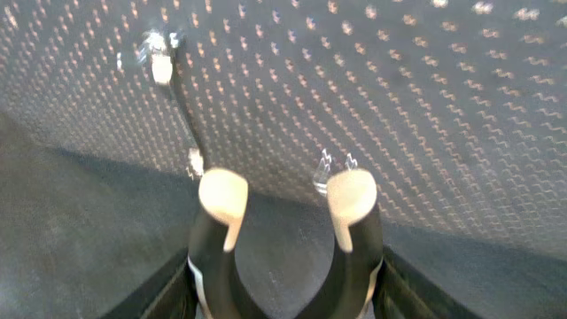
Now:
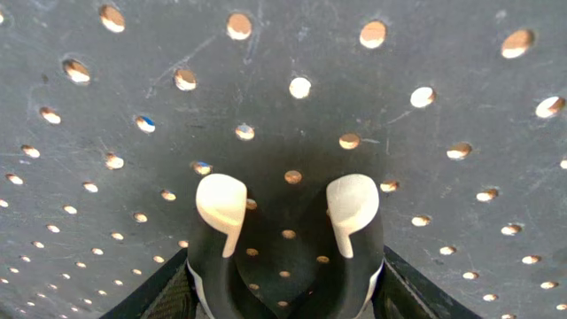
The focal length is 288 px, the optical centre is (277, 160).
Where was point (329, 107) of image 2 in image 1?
[395, 11]
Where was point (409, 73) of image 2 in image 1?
[427, 0]
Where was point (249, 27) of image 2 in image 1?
out of view
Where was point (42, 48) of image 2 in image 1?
out of view
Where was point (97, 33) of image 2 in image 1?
out of view
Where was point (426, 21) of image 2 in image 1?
out of view
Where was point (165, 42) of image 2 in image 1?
out of view
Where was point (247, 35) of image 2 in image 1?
out of view
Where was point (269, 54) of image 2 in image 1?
out of view
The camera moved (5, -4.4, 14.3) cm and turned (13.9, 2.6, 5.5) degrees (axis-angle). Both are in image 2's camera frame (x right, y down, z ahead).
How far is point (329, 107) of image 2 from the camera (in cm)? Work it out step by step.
Same point in image 1: (395, 11)
Lens distortion: small
Without the rotation = (395, 11) rotated by (-13.9, -2.6, -5.5) degrees = (360, 84)
Shift in x = 360 - 329 = 31 px
Pixels from centre = 360 - 277 = 83 px
Depth = (focal length * move right - pixels from centre * move ahead) / shift = (288 * 5 - 83 * 14.3) / 31 = (1440 - 1186.9) / 31 = 253.1 / 31 = 8.2 cm
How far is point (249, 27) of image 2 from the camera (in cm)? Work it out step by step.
Same point in image 1: out of view, so can't triangulate
Estimated depth ~ 6.2 cm
